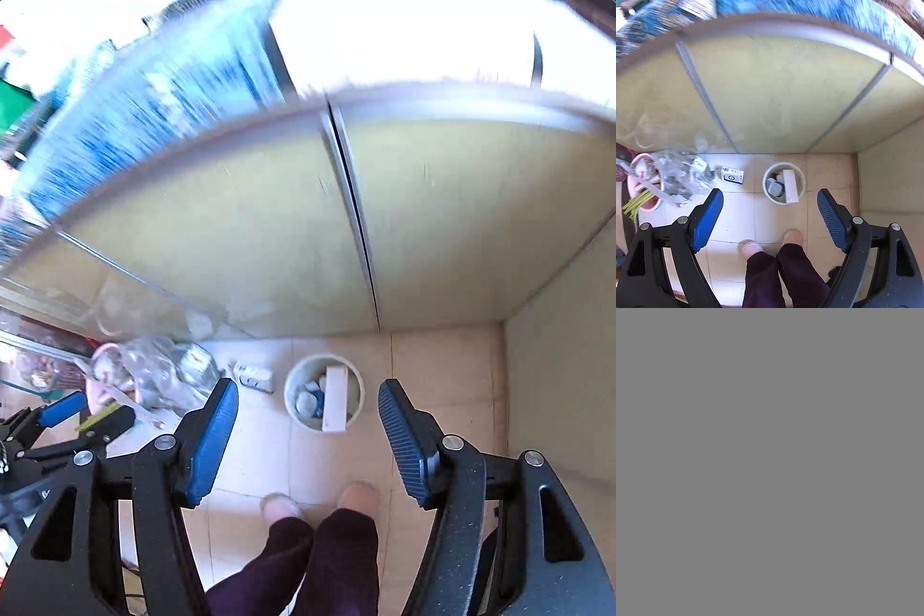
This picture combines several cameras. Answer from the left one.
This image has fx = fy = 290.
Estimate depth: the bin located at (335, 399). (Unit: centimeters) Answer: It's about 62.1 centimeters away.
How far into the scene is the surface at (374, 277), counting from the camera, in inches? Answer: It's about 13.9 inches away.
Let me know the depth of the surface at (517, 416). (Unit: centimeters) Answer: The surface at (517, 416) sits about 52.2 centimeters away.
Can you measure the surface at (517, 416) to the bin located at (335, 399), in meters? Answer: Best guess: 0.449 meters.
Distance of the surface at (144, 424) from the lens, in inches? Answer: Depth: 30.2 inches.
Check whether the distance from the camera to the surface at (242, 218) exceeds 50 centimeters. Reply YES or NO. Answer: NO
